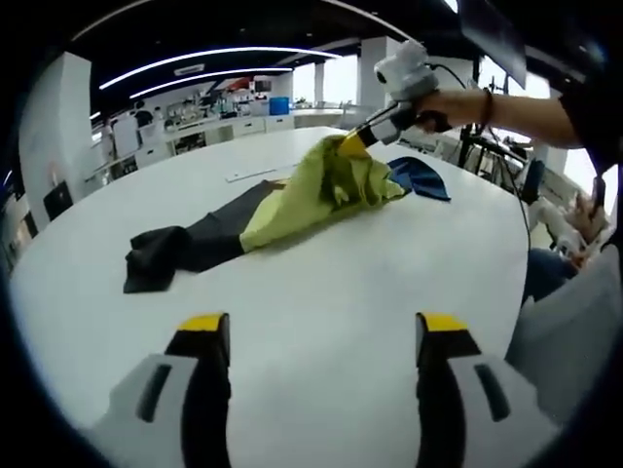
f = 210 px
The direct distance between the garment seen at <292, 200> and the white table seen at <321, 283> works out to one hundred twenty-five millimetres.
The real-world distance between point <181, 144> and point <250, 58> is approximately three thousand five hundred sixty-eight millimetres.
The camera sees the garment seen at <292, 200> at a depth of two hundred eighty-four millimetres.
